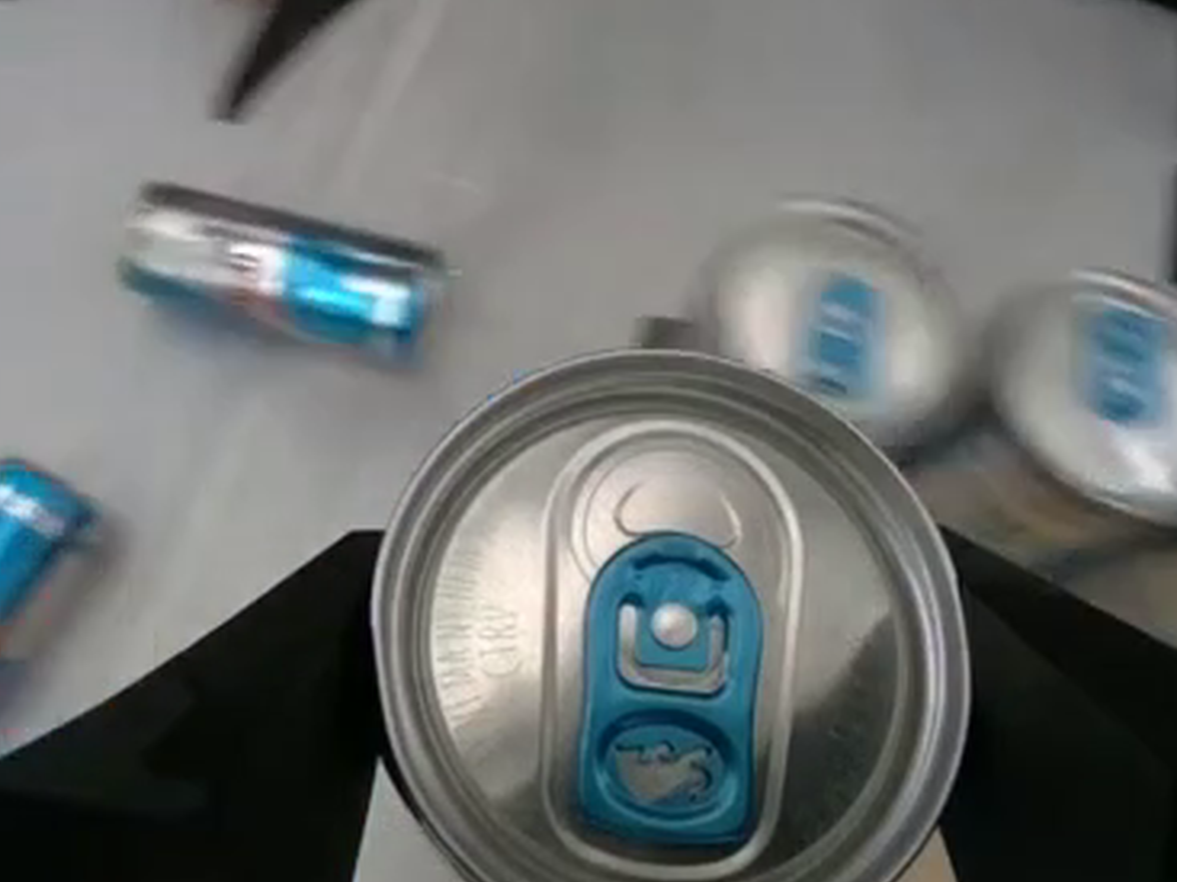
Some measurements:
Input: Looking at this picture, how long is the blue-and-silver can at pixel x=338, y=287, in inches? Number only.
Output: 5.3
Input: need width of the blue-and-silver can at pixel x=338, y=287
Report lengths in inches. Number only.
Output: 1.9
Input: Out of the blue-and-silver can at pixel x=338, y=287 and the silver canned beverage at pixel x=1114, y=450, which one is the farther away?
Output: blue-and-silver can
